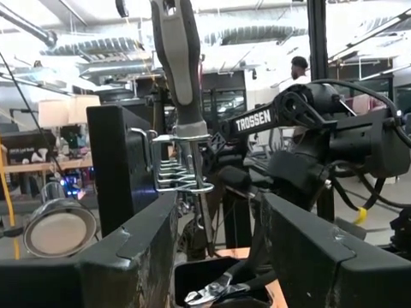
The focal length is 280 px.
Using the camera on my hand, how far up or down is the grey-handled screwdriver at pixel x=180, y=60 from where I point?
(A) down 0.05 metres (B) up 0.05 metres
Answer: (B) up 0.05 metres
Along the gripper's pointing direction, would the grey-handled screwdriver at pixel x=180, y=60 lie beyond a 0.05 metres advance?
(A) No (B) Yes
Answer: (B) Yes
